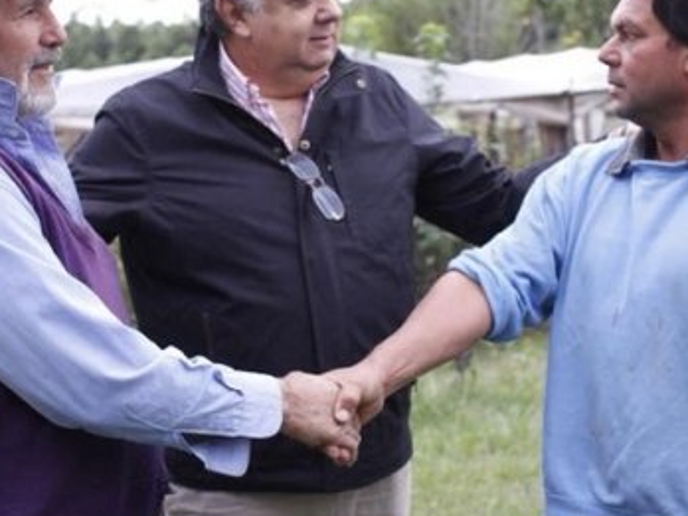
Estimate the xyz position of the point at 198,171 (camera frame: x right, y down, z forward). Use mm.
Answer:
(-302, -181, 3488)

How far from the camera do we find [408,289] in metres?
3.61

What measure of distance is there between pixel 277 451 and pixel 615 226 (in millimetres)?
863

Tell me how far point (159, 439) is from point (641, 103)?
1.04 metres

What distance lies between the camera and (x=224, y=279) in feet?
11.3

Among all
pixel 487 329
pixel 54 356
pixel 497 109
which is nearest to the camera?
pixel 54 356

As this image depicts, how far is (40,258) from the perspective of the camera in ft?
8.60

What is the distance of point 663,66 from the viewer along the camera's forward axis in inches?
116

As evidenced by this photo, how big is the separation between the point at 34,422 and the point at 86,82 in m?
10.9

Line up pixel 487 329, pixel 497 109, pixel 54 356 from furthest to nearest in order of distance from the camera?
pixel 497 109
pixel 487 329
pixel 54 356

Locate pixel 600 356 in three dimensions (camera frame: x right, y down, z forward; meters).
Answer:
(0.45, 0.17, 2.95)

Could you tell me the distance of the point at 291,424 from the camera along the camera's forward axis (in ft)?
9.84

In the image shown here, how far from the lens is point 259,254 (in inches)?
135

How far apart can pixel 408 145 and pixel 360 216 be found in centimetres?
28

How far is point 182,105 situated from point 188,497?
819mm

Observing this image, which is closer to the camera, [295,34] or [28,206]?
[28,206]

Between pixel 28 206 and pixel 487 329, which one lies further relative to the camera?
pixel 487 329

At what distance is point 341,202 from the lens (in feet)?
11.5

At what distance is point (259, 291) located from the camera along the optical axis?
343cm

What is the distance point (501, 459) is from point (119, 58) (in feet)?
62.5

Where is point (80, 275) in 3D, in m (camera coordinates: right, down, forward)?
(-0.44, 0.03, 2.82)

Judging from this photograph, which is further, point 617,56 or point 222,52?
point 222,52

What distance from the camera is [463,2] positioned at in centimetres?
3266
